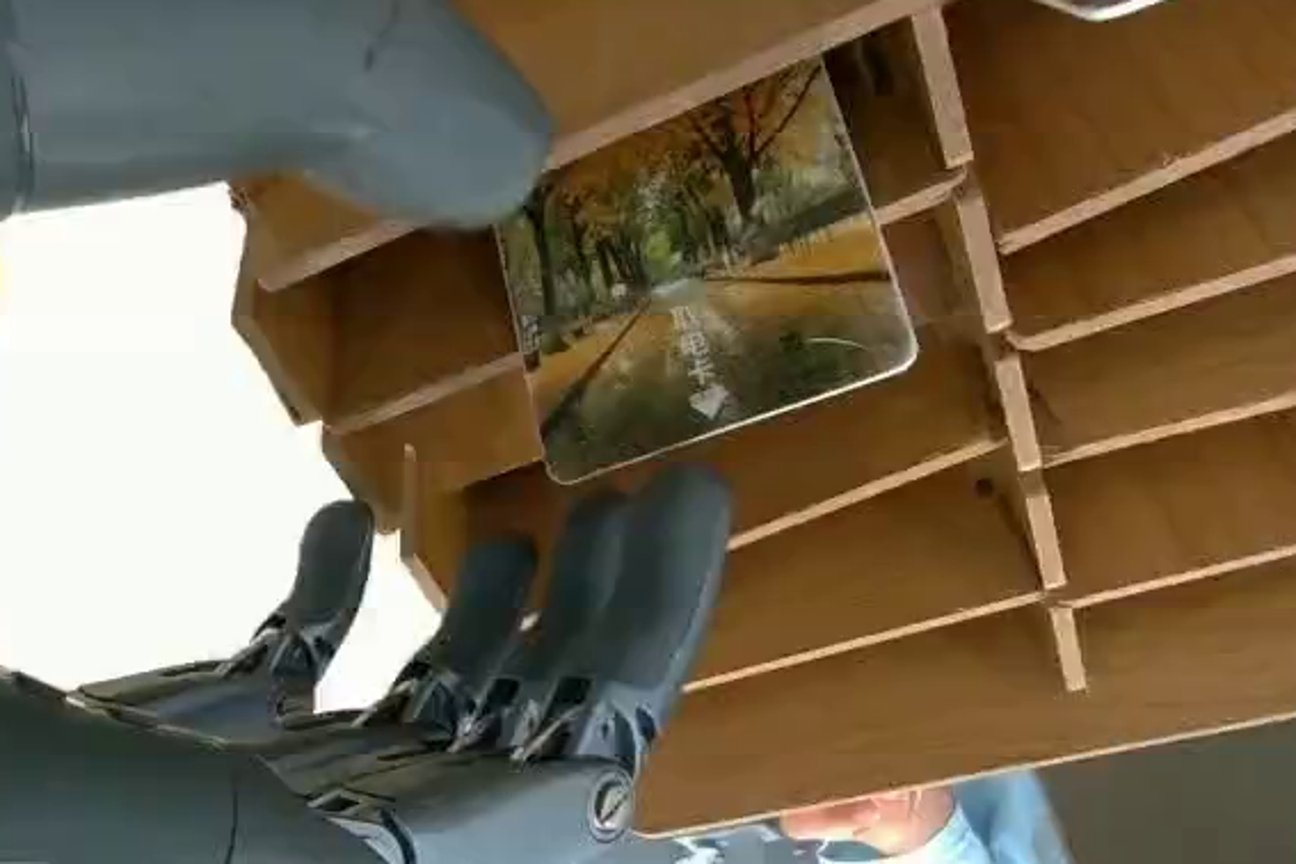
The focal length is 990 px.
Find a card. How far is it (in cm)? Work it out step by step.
Position in the image: (712, 273)
Edge pixels: (518, 329), (869, 212)
Size in pixels = √((869 - 518)² + (329 - 212)²) = 370 px
Physical size ≈ 5.4 cm
Depth = focal length × physical size / size in pixels = 990 × 5.4 / 370 = 14.4 cm
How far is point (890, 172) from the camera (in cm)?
13.9
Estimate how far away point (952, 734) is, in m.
0.19
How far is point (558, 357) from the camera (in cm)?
15.1
